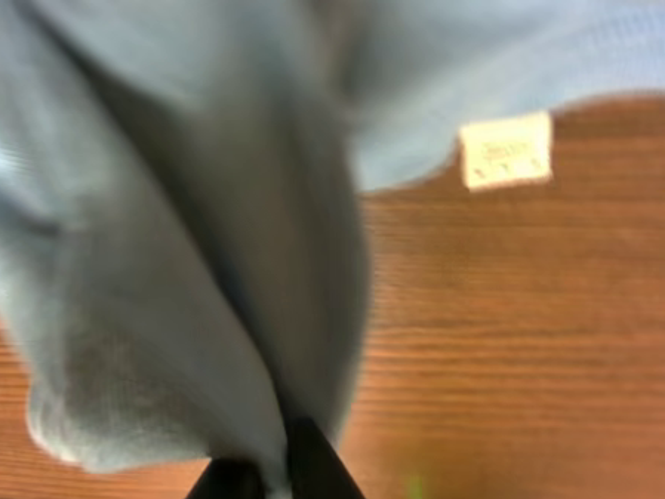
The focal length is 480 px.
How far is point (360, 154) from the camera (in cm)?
15.7
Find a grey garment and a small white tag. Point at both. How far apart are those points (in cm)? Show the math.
Grey garment: pixel (129, 138), depth ≈ 15.7 cm
Small white tag: pixel (505, 142), depth ≈ 15.3 cm
Gap in the image plane ≈ 12.2 cm
Depth gap = 15.7 − 15.3 = 0.4 cm
Total distance = √(gap in the image plane² + depth gap²) = √(12.2² + 0.4²) = 12.2 cm
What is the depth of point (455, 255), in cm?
18.1
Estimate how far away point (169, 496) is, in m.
0.313
